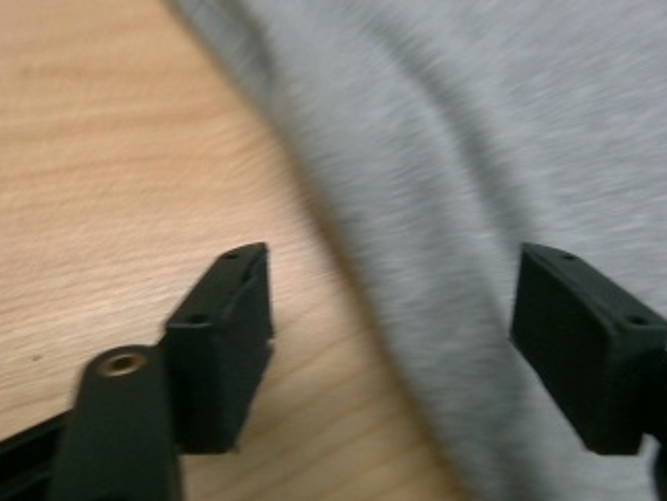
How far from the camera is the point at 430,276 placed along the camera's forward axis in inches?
4.80

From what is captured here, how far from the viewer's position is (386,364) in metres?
0.11

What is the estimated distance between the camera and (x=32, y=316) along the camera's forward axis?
0.11 m

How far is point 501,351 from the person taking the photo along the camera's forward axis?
9.7 cm

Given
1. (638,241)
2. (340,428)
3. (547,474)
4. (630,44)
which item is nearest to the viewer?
(547,474)

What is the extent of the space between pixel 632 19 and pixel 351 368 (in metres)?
0.17

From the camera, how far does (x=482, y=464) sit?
8.3 cm

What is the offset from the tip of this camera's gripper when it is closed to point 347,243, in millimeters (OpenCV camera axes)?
(-10, -10, 11)

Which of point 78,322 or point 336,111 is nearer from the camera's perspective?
point 78,322

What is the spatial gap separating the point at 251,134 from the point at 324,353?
0.07 meters

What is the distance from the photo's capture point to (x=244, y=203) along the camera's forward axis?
12.8 cm

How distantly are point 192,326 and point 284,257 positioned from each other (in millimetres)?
56

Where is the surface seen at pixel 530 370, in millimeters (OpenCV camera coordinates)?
(42, 25, 94)

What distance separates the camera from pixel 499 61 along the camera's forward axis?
0.16 m

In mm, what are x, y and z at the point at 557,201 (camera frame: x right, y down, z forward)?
(68, -15, 134)

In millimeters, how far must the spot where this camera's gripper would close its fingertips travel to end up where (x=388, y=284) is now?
8

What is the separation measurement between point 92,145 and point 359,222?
3.16 inches

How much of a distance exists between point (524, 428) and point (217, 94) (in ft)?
0.41

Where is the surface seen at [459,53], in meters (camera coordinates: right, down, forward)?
(0.044, -0.069, 0.156)

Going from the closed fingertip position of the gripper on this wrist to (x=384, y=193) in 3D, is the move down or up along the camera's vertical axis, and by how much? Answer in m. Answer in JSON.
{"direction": "up", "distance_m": 0.024}

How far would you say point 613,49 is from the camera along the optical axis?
0.16 meters

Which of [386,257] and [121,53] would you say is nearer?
[386,257]

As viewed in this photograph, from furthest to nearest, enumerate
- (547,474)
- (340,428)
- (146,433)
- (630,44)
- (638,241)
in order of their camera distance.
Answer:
1. (630,44)
2. (638,241)
3. (340,428)
4. (547,474)
5. (146,433)

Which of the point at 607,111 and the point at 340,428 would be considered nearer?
the point at 340,428

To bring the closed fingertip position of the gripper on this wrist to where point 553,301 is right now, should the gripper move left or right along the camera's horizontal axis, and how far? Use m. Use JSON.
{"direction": "right", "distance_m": 0.024}

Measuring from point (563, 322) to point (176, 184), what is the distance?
0.10 meters

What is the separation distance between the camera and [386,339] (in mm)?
115
